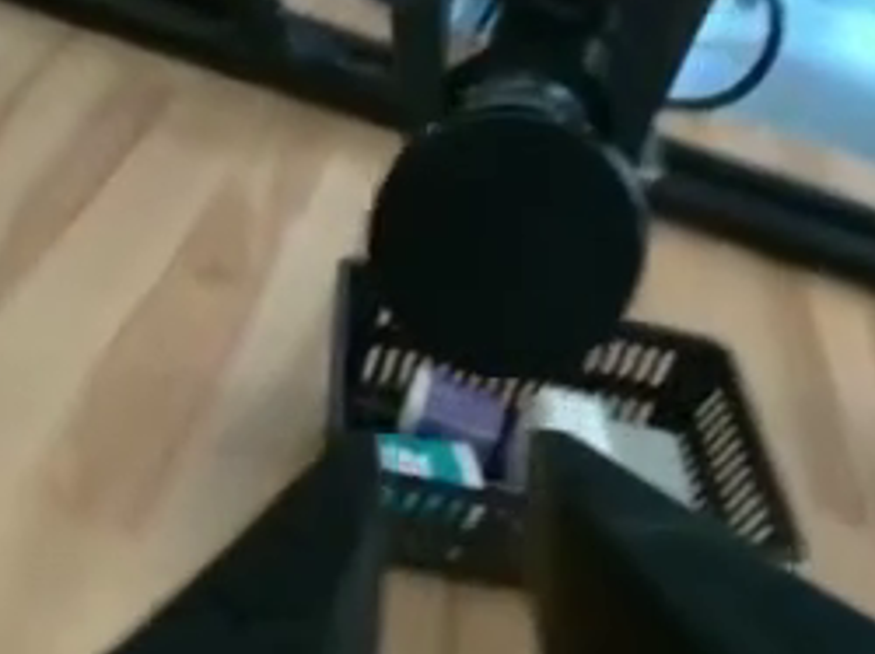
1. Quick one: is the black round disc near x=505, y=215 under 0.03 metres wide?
No.
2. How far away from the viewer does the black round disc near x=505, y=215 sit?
0.187 metres.
